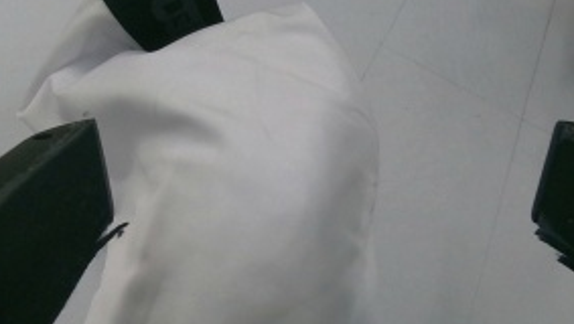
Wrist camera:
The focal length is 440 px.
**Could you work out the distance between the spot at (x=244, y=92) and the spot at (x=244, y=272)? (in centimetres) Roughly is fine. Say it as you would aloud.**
Five centimetres.

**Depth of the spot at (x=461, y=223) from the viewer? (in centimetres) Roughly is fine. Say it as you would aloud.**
Twenty-one centimetres.

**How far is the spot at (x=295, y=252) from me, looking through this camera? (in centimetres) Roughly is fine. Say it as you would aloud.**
Eleven centimetres.

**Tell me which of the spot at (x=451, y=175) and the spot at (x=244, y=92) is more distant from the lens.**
The spot at (x=451, y=175).

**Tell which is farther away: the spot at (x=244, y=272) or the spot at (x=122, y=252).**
The spot at (x=122, y=252).

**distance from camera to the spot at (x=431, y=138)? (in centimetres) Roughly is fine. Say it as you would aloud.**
Twenty-three centimetres.

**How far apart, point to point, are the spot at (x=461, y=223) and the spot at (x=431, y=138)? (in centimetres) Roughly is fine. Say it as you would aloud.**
Five centimetres.

